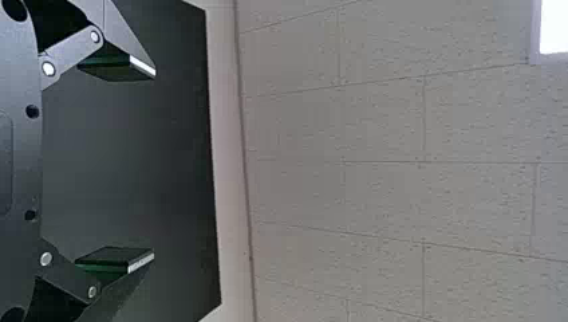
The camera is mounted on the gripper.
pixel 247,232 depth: 1.435 metres
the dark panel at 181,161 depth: 1.031 metres
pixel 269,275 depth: 1.419 metres
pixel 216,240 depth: 1.204 metres
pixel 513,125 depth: 0.870 metres
